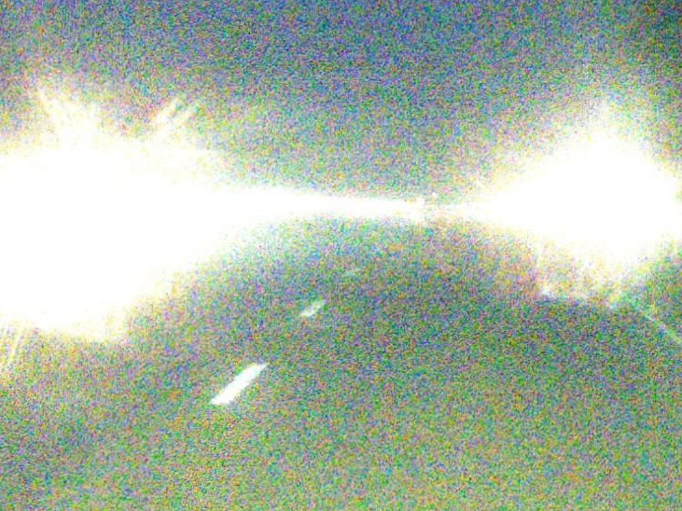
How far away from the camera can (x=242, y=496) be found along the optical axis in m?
14.6

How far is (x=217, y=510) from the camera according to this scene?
14108mm

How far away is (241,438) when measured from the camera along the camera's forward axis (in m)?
17.7

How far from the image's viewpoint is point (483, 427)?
1844 centimetres

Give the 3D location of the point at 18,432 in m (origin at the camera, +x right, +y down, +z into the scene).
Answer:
(-1.79, 0.97, 17.89)

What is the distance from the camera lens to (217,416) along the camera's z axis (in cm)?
1929

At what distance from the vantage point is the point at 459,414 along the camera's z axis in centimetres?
1929

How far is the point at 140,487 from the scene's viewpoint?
15.0 m

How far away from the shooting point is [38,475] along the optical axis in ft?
52.1

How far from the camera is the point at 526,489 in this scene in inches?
607

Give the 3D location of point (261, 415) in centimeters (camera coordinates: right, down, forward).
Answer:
(-48, 96, 1932)
